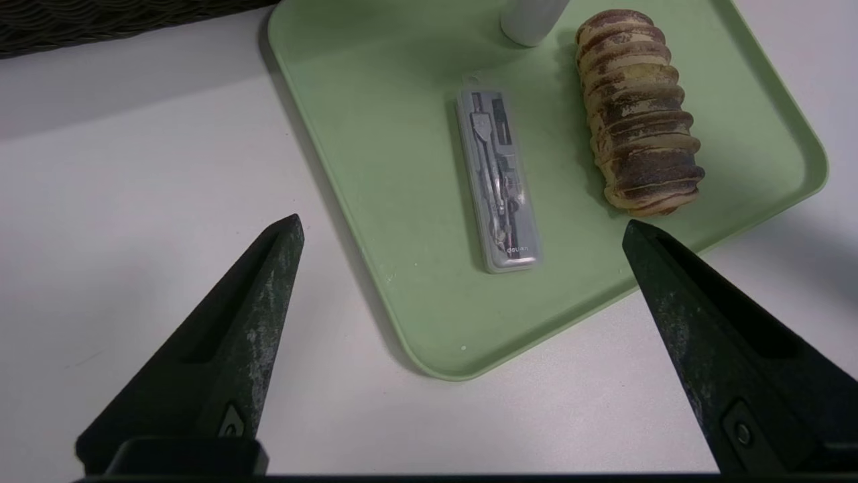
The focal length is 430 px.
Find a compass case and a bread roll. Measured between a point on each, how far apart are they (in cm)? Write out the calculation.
Compass case: at (499, 181), depth: about 27.3 cm
Bread roll: at (637, 114), depth: about 27.8 cm
Difference in the image plane: about 10.1 cm
Depth difference = 27.8 - 27.3 = 0.5 cm
Distance = sqrt(difference in the image plane^2 + depth difference^2) = sqrt(10.1^2 + 0.5^2) = 10.1 cm
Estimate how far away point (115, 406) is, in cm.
6.6
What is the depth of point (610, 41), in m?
0.292
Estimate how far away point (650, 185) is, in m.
0.274
